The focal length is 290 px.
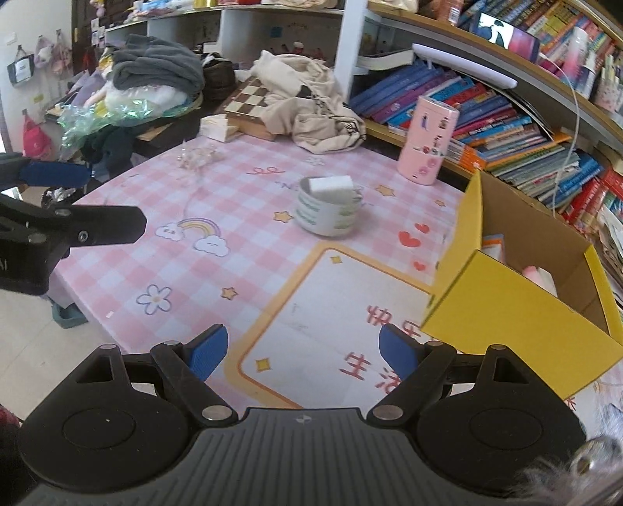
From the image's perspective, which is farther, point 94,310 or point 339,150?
point 339,150

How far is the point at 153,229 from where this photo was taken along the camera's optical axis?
1.125ft

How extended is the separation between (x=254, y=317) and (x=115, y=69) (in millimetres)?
574

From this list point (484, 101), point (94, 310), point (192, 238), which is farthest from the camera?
point (484, 101)

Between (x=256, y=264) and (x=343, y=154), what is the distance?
1.174 ft

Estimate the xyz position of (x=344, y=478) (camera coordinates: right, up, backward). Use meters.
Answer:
(0.007, -0.036, -0.037)

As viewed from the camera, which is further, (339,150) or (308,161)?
(339,150)

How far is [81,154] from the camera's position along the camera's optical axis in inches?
22.95

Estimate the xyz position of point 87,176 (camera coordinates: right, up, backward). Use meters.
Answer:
(-0.166, 0.064, -0.175)

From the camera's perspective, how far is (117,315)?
249 millimetres

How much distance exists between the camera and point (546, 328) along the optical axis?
0.195m

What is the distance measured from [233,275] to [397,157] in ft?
1.701

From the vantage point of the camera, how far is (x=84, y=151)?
0.564 meters

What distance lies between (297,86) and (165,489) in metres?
0.613

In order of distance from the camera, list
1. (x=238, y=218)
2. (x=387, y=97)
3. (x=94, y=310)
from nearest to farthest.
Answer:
(x=94, y=310), (x=238, y=218), (x=387, y=97)

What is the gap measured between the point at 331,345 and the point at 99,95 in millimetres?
723

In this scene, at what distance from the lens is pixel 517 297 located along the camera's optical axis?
200 millimetres

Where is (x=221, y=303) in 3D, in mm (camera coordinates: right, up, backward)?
(-79, -44, -281)

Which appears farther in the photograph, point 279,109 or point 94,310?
point 279,109

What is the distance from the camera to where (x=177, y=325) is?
0.255 m

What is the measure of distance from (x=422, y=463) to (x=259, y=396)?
205 millimetres

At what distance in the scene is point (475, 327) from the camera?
24.4cm

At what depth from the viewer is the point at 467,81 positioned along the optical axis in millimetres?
477
